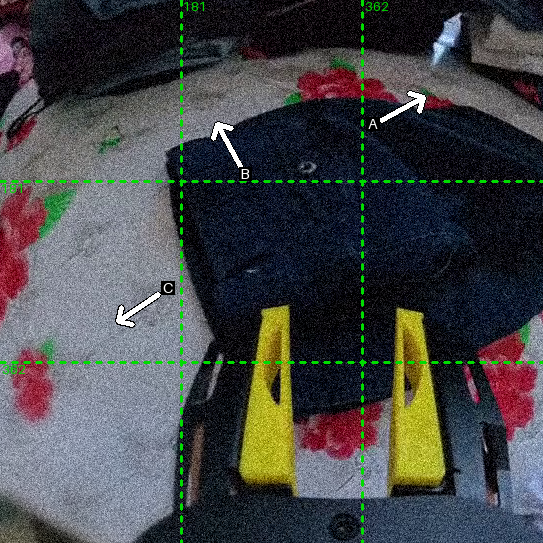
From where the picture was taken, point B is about 43cm away.
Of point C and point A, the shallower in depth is point C.
